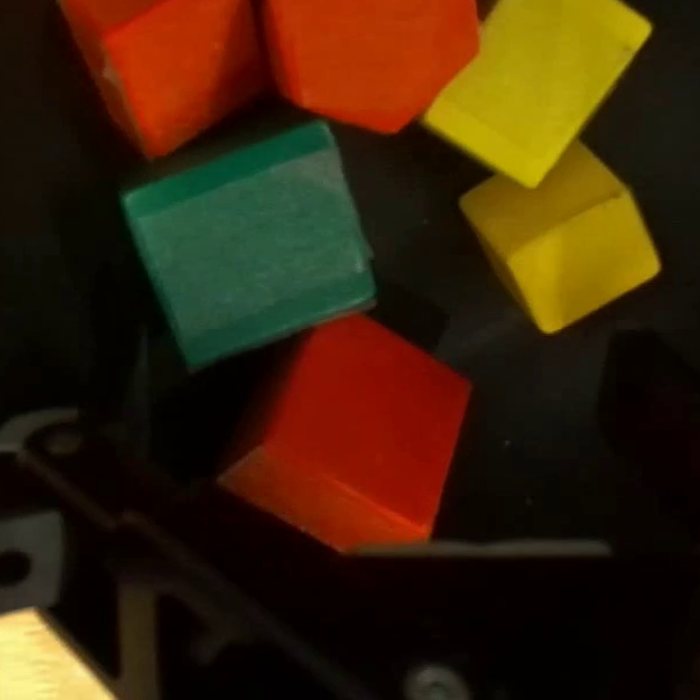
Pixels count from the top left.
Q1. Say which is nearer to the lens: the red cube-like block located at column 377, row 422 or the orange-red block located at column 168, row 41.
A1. Closer: the orange-red block

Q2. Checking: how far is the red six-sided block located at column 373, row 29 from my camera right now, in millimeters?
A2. About 143 mm.

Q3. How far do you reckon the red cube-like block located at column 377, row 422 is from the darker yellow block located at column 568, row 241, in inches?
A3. approx 2.1 in

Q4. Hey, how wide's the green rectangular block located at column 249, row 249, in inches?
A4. About 1.5 in, judging by the image.

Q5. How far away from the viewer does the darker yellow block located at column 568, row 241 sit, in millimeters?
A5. It's 169 mm away.

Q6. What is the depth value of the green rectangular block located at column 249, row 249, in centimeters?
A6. Looks like 15.2 cm.

